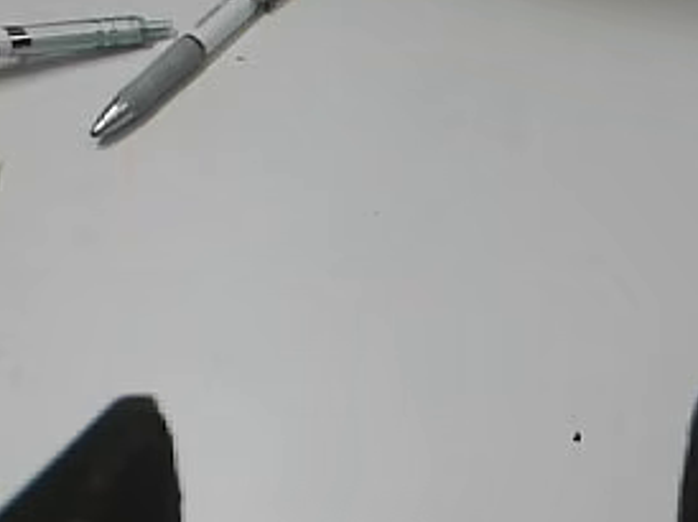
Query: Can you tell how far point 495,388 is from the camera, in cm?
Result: Around 38.2 centimetres
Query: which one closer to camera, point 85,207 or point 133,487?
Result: Point 133,487
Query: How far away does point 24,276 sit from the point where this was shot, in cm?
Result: Around 41.6 centimetres
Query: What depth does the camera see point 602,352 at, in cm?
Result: Around 38.8 centimetres
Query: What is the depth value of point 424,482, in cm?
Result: Around 36.5 centimetres
